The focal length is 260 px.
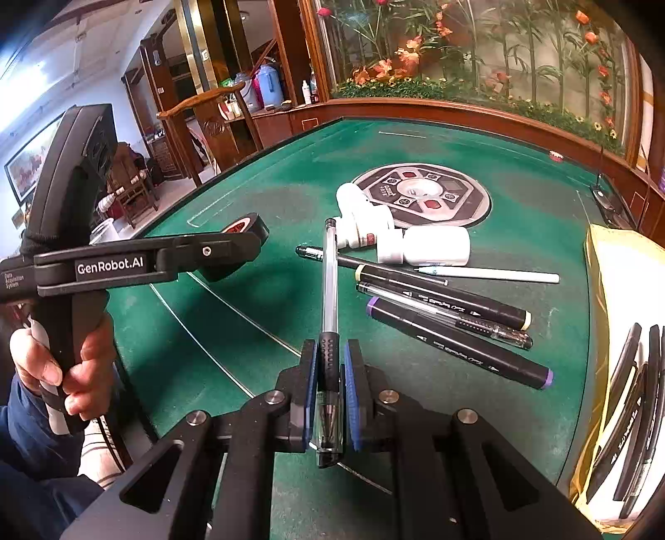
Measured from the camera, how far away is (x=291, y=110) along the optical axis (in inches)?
53.24

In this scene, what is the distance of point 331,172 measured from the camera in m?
0.398

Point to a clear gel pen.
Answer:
(329, 283)

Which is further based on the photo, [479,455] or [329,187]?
[329,187]

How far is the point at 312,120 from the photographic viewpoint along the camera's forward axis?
1.418 meters

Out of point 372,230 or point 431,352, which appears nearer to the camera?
point 431,352

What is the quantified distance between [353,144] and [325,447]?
0.544 meters

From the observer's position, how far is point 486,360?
0.139 metres

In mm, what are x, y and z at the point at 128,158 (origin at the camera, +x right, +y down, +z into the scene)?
(-2455, -1468, 2086)

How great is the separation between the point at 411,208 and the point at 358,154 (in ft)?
0.737

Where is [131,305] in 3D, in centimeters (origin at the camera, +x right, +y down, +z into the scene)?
(-25.5, 3.3, 25.0)

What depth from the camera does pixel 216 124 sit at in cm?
96.8

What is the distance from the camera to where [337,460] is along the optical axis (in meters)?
0.091

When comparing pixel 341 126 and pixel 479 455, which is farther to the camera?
pixel 341 126

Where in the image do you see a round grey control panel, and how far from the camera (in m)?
[423,200], 0.293 m

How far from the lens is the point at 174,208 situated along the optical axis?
0.421m

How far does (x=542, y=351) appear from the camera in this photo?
138 mm

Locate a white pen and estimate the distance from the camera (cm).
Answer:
(490, 274), 19.3 cm

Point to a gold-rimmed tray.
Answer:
[602,266]

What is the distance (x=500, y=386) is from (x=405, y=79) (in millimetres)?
1479

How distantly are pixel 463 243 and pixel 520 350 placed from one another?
0.098m
